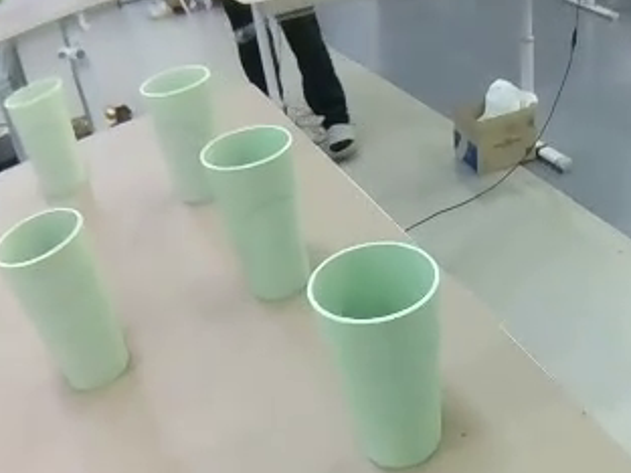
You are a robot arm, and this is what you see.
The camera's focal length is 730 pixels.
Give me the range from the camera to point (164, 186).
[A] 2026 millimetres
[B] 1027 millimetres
[B] 1027 millimetres
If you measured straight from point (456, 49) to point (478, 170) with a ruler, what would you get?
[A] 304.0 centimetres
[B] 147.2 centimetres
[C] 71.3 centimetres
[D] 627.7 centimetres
[B] 147.2 centimetres
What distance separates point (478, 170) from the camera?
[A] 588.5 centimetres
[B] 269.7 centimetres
[B] 269.7 centimetres
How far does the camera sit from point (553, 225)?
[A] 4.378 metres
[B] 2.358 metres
[B] 2.358 metres
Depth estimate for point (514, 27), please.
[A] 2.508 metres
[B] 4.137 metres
[B] 4.137 metres
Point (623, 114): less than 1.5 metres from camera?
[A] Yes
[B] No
[B] No
